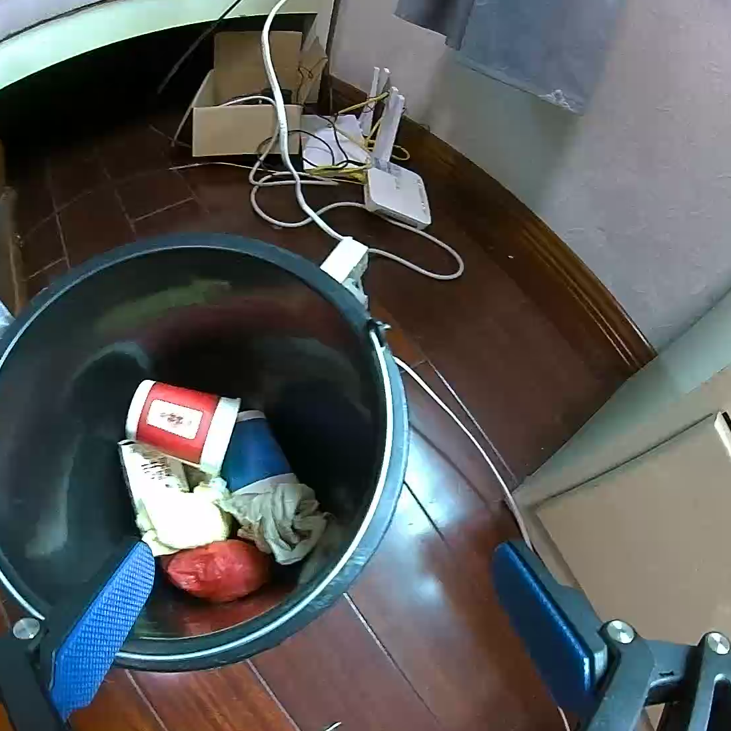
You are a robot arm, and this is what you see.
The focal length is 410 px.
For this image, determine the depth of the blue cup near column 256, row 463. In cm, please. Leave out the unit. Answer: 33.6
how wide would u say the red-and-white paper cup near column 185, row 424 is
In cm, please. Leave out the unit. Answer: 5.1
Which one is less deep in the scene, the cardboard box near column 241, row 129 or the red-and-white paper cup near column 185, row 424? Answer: red-and-white paper cup
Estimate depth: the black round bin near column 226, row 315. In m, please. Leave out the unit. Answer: 0.276
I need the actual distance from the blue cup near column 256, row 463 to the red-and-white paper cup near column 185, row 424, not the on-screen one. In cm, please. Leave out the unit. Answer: 7.2
